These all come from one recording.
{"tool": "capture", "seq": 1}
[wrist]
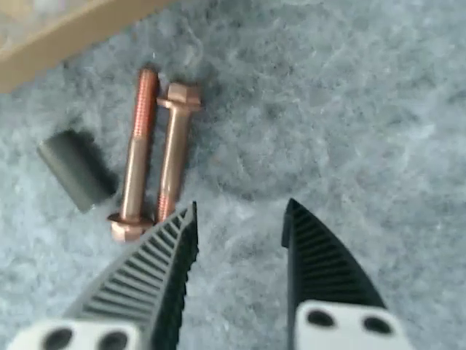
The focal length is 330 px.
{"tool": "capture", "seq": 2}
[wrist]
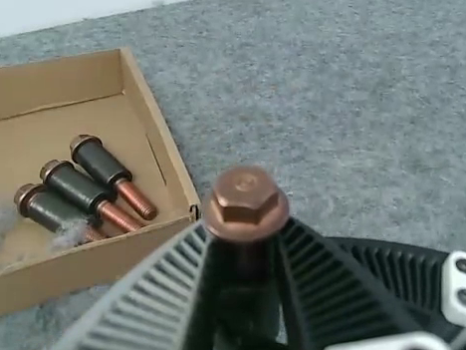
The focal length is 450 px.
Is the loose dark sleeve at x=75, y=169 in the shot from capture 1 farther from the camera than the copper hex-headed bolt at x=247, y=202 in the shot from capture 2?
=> yes
